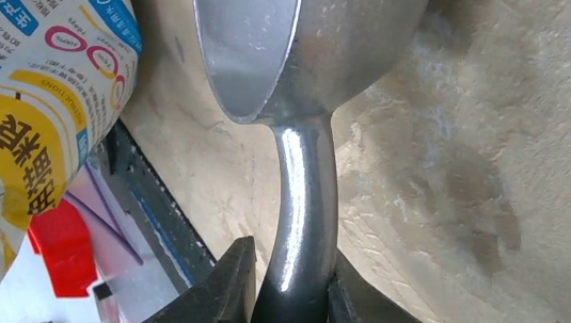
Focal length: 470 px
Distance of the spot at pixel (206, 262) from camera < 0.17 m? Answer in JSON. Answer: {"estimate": false}
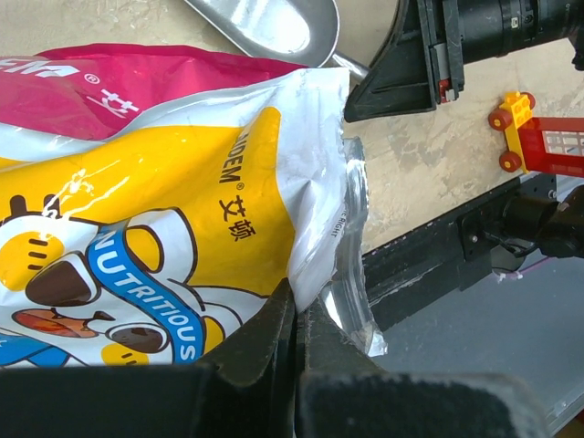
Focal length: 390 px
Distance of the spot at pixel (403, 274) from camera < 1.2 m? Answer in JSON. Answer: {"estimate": true}
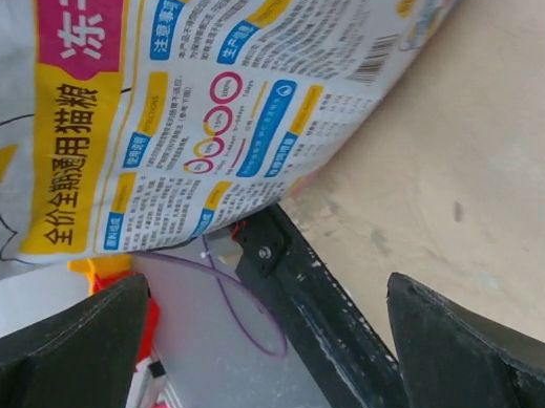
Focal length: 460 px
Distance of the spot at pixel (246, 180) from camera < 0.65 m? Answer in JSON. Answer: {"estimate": true}
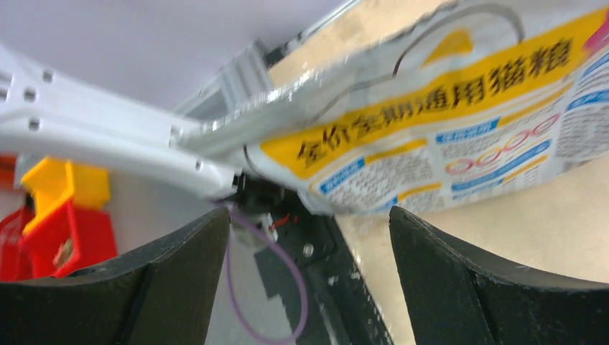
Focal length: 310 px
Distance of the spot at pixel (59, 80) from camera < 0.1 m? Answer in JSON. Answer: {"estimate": false}
